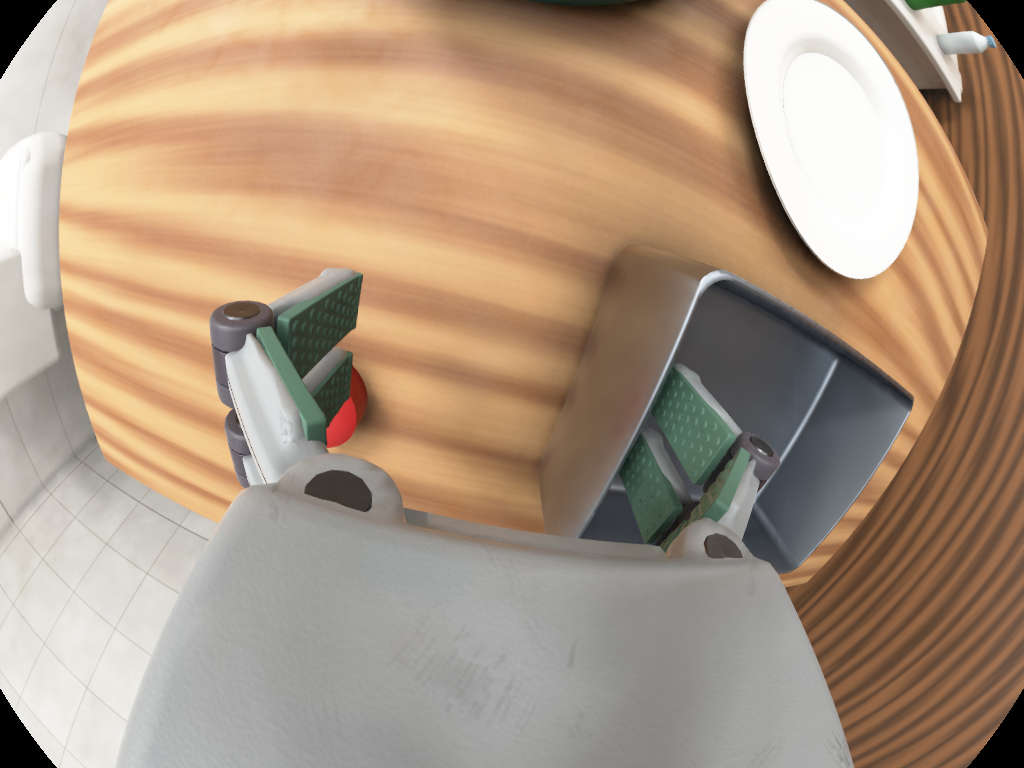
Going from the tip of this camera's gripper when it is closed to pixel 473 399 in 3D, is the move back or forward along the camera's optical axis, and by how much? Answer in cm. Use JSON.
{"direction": "forward", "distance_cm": 6.7}

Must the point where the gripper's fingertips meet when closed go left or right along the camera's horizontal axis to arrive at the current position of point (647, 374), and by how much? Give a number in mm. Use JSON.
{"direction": "right", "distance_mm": 47}

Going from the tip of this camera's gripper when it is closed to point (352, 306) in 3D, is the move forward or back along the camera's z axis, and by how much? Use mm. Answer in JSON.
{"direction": "back", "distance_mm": 21}

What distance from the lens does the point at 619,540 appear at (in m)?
0.184

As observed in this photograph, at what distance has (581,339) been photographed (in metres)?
0.182

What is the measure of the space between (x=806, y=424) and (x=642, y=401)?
209mm

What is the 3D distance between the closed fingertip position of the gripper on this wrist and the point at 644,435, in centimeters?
5.9

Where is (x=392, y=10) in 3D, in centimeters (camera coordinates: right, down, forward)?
(-5.8, -18.2, 9.9)

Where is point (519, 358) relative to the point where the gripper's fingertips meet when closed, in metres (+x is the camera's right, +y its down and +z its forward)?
(0.006, -0.011, 0.057)

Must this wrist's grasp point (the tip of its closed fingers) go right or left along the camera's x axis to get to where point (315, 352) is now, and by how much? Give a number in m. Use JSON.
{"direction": "left", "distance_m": 0.051}

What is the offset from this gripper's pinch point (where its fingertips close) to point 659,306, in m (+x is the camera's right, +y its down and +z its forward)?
(0.052, -0.024, -0.017)

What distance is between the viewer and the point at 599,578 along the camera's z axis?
1.39 inches

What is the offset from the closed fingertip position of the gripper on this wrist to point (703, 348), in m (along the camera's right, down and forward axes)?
(0.111, -0.018, 0.054)

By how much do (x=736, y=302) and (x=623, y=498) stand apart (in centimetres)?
14.1

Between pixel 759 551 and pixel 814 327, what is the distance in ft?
0.601

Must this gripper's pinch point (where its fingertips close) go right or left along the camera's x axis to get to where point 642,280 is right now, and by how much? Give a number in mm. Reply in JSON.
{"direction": "right", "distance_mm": 53}

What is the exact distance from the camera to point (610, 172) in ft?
0.474

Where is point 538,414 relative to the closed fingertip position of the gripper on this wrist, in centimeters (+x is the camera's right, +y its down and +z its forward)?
(1.8, 1.9, 7.2)

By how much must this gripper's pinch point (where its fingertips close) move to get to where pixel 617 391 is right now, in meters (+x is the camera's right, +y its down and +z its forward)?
(0.042, 0.005, 0.003)

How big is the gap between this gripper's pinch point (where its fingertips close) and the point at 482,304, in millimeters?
58
